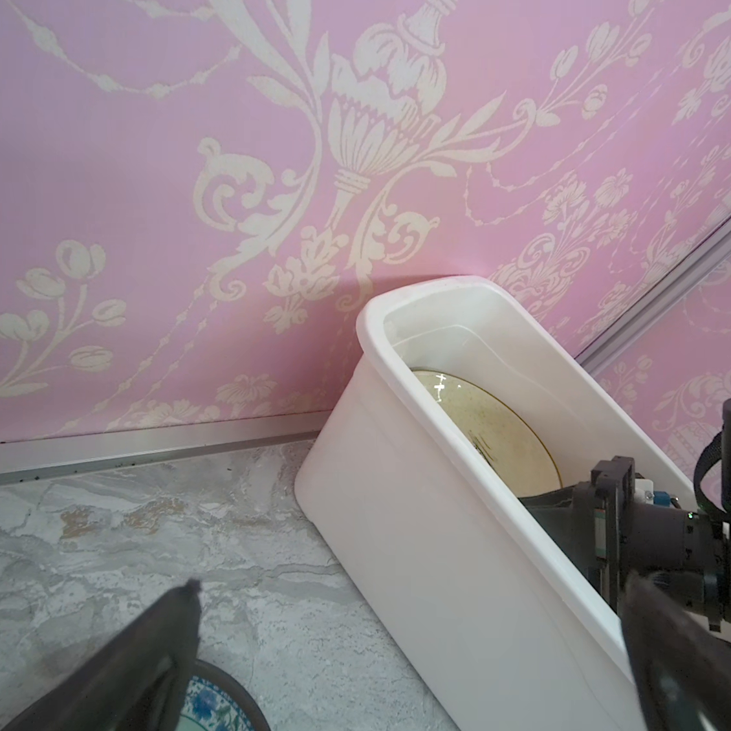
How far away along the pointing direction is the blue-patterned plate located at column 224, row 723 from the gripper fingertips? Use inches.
~2.9 inches
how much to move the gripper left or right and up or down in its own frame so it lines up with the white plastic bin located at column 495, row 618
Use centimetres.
right 5.5 centimetres; down 17.0 centimetres
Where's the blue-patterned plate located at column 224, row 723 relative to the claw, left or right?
left
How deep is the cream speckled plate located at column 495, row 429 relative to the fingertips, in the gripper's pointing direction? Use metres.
~0.309 metres
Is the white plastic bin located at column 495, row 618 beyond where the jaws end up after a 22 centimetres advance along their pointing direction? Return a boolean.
false
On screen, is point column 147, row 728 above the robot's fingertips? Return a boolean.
false
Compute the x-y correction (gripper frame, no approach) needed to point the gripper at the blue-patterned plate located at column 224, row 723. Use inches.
left 4.1 inches; down 7.7 inches
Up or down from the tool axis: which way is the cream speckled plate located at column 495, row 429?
down
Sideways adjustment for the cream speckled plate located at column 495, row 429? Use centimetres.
right 9.2 centimetres
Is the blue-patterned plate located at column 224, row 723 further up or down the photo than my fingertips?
down
